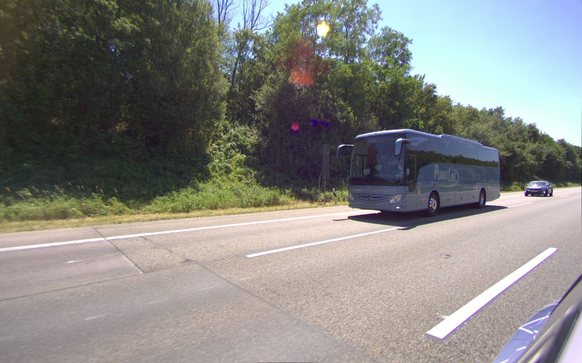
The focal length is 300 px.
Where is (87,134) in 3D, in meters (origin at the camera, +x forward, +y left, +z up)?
(16.64, 11.05, 2.32)

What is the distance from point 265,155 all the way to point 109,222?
46.2ft

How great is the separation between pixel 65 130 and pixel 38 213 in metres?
7.03

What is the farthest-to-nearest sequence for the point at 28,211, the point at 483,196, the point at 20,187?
the point at 483,196 → the point at 20,187 → the point at 28,211

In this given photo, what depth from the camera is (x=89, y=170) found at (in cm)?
1448

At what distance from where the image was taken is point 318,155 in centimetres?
2318

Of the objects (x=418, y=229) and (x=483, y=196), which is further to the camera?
(x=483, y=196)

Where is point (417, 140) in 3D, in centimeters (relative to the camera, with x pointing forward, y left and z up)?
(1172, -508, 140)

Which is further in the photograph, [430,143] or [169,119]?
[169,119]

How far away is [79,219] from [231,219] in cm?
546

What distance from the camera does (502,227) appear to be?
9.13m

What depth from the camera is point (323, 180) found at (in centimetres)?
2267

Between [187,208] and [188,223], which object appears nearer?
[188,223]

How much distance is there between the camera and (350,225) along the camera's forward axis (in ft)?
31.6

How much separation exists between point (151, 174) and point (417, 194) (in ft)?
43.9

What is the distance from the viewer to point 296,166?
885 inches

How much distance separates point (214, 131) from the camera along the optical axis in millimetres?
23189

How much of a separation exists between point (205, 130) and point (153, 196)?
7342 mm

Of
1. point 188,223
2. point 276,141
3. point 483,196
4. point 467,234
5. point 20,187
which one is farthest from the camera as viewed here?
point 276,141

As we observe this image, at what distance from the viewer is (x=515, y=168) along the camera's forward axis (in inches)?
2267

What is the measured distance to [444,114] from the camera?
42271 mm

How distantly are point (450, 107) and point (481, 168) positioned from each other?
3890 centimetres

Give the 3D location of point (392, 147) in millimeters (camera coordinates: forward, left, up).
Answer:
(14775, -5166, 1467)
